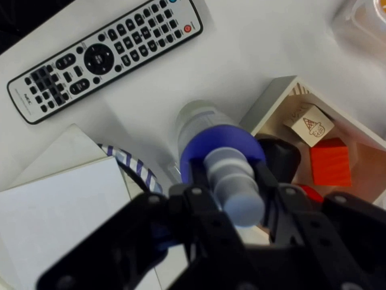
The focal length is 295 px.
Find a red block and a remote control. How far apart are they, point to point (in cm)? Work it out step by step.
Red block: at (330, 162), depth ≈ 29.3 cm
Remote control: at (106, 60), depth ≈ 29.3 cm
Gap in the image plane ≈ 24.4 cm
Depth gap = 29.3 - 29.3 = 0.0 cm
Straight-line distance = √(gap in the image plane² + depth gap²) = √(24.4² + 0.0²) = 24.4 cm
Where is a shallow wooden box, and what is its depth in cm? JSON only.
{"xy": [269, 103], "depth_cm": 27.9}
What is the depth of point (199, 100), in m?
0.30
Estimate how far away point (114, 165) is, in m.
0.29
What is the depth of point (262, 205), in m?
0.14
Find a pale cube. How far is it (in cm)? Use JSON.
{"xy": [310, 124], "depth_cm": 29.5}
